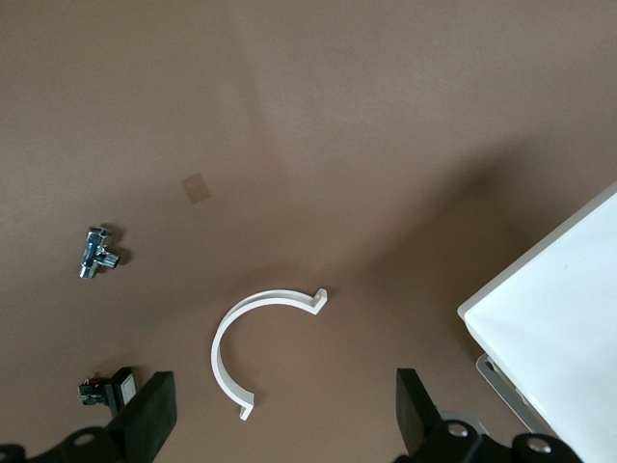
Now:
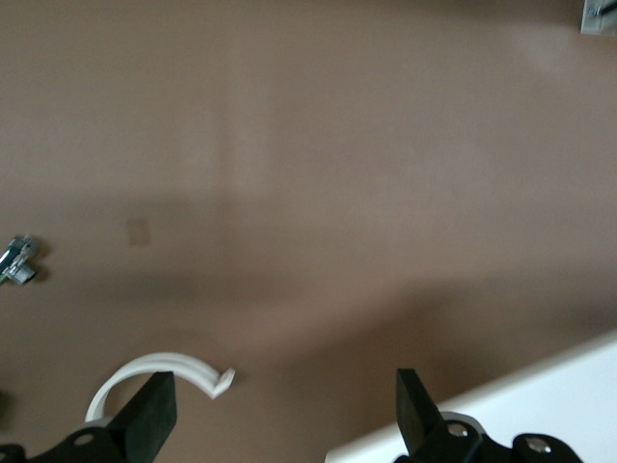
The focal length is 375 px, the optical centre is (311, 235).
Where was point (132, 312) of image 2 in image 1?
[216, 264]
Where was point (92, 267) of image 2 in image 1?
[166, 235]
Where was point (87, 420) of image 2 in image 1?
[211, 368]
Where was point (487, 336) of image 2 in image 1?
[550, 183]
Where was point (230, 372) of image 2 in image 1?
[322, 291]
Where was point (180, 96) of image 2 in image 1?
[189, 40]
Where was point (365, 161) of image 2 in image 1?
[389, 46]
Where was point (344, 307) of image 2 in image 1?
[408, 198]
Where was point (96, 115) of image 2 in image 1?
[117, 87]
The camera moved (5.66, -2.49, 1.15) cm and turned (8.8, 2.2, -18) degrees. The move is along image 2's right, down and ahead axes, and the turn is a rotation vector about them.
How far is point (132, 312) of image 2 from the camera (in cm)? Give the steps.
Same point in image 1: (216, 264)
Lens distortion: small
Without the rotation = (216, 264) rotated by (-8.8, -2.2, 18) degrees = (185, 288)
Parallax in x = 185 - 132 = 53 px
Pixels from centre = 185 - 311 = -126 px
Depth = (focal length * move right - pixels from centre * move ahead) / parallax = (375 * 5.66 - (-126) * 1.15) / 53 = (2122.5 - (-144.9)) / 53 = 2267.4 / 53 = 42.8 cm
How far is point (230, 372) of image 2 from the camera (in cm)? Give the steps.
Same point in image 1: (322, 291)
Lens distortion: small
Without the rotation = (322, 291) rotated by (-8.8, -2.2, 18) degrees = (280, 349)
Parallax in x = 280 - 230 = 50 px
Pixels from centre = 280 - 311 = -31 px
Depth = (focal length * move right - pixels from centre * move ahead) / parallax = (375 * 5.66 - (-31) * 1.15) / 50 = (2122.5 - (-35.65)) / 50 = 2158.15 / 50 = 43.2 cm
